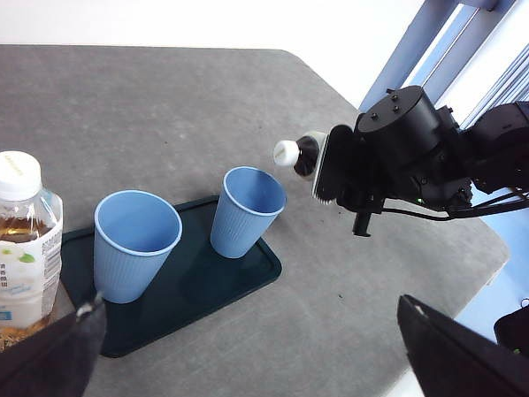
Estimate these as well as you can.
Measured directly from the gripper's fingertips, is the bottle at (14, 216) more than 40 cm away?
nope
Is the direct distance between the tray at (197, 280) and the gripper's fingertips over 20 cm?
yep
